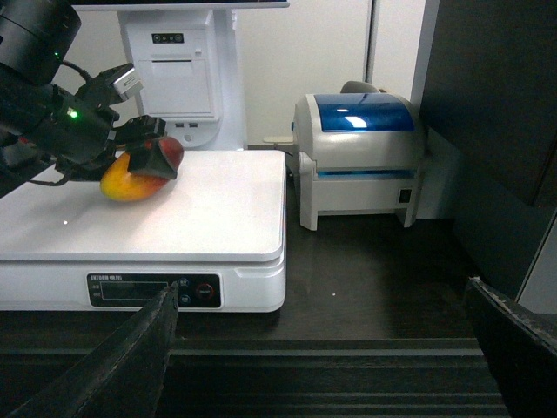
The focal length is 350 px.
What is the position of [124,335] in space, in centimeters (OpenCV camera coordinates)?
(-3.6, 2.7, 7.9)

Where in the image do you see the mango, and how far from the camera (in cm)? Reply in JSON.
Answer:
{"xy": [131, 183], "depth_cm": 37.6}

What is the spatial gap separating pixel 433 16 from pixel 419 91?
9.4cm

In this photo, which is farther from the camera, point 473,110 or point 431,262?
point 431,262

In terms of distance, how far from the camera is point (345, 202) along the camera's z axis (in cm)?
50.3

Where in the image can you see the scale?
[218, 210]

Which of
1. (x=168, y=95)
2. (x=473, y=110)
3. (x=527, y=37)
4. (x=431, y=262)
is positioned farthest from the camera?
(x=168, y=95)

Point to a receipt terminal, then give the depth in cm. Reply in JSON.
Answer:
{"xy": [178, 78], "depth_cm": 55.3}

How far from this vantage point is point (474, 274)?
17.21 inches

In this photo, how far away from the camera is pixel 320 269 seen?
0.451 metres

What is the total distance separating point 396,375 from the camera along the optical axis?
382mm

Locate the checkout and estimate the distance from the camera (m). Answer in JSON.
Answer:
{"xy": [365, 262], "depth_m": 0.464}

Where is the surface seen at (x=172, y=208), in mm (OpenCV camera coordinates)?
(-129, -9, 403)

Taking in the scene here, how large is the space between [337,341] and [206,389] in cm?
15.4

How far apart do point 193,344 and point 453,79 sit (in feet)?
1.276

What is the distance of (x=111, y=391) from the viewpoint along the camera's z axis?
69 millimetres

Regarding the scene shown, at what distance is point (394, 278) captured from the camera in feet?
1.426

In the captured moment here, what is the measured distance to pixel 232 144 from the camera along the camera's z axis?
0.655 m

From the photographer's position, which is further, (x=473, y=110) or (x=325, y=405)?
(x=325, y=405)

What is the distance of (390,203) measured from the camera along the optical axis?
509mm

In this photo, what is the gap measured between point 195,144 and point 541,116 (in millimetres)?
524
